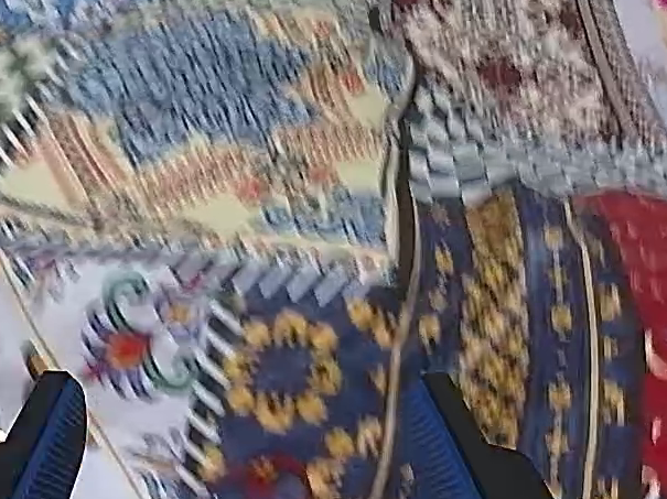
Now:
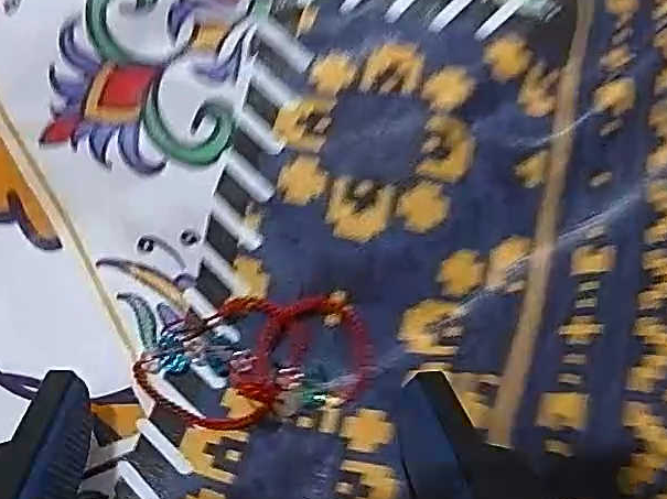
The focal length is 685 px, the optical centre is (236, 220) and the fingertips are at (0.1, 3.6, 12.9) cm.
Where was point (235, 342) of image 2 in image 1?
[207, 496]
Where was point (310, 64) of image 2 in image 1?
[242, 328]
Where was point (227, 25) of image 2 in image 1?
[190, 306]
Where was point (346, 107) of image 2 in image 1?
[265, 353]
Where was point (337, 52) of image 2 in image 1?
[258, 319]
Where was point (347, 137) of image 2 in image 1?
[266, 371]
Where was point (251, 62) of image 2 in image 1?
[206, 328]
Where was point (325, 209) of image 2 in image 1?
[255, 413]
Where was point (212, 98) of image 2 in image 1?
[183, 351]
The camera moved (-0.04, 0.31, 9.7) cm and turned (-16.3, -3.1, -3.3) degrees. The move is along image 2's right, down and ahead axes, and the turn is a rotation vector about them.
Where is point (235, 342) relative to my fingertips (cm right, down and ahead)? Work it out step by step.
Same point in image 1: (207, 496)
Lens distortion: too large to triangulate
Depth ≈ 13.3 cm
Right of the camera = (x − centre x) × depth ÷ focal length = (235 − 236) × 13.3 ÷ 685 = 0.0 cm
Down from the camera = (y − centre y) × depth ÷ focal length = (342 − 220) × 13.3 ÷ 685 = 2.4 cm
From the fingertips = (right, down, depth) − fingertips = (0.0, 2.4, 13.3) − (0.1, 3.6, 12.9) = (-0.1, -1.2, 0.4) cm
Would closing now pinch that exact spot? maybe
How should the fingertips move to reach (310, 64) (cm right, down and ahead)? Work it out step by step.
Same point in image 1: (242, 328)
Lens distortion: too large to triangulate
Depth ≈ 14.1 cm
Right of the camera = (x − centre x) × depth ÷ focal length = (310 − 236) × 14.1 ÷ 685 = 1.5 cm
Down from the camera = (y − centre y) × depth ÷ focal length = (64 − 220) × 14.1 ÷ 685 = -3.2 cm
From the fingertips = (right, down, depth) − fingertips = (1.5, -3.2, 14.1) − (0.1, 3.6, 12.9) = (1.4, -6.8, 1.2) cm
Would closing now pinch that exact spot? no
